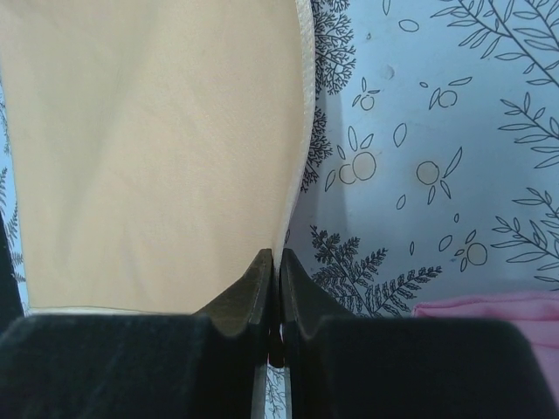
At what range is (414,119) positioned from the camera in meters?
0.126

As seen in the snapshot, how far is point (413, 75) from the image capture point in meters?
0.124

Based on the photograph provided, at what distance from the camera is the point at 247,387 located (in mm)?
62

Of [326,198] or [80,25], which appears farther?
[80,25]

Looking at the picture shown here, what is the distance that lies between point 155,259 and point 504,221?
6.80 inches

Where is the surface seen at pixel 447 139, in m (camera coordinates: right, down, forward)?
(0.060, -0.026, 0.122)

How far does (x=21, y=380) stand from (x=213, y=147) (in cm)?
14.8

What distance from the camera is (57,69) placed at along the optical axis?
220 mm

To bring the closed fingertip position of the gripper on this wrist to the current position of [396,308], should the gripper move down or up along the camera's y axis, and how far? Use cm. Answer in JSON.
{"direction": "down", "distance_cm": 2.0}

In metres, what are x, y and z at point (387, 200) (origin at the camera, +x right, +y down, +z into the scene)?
(0.042, -0.005, 0.135)

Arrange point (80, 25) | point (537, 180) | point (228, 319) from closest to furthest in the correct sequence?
point (228, 319)
point (537, 180)
point (80, 25)

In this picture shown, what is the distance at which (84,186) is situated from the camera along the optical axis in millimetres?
221

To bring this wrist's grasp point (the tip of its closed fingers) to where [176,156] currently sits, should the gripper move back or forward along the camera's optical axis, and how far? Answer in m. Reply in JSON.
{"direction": "forward", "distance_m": 0.033}

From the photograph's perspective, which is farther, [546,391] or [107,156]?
[107,156]

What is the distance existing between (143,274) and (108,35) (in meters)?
0.140

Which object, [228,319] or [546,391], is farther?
[228,319]

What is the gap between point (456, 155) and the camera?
121 millimetres

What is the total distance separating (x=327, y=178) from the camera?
14.6cm

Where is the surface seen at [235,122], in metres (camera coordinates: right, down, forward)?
(-0.021, -0.043, 0.162)

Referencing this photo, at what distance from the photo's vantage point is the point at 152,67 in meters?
0.181

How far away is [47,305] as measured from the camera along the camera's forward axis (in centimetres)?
26.2

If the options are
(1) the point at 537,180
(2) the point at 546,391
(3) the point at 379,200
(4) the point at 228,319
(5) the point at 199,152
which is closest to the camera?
(2) the point at 546,391

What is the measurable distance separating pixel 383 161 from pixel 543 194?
5.3 centimetres

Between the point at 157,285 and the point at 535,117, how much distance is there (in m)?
0.195

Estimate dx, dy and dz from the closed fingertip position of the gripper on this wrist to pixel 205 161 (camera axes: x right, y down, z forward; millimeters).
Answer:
(-36, -46, 24)

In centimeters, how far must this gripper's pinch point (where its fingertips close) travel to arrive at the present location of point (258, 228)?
2.1

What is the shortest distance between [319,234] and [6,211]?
0.960 feet
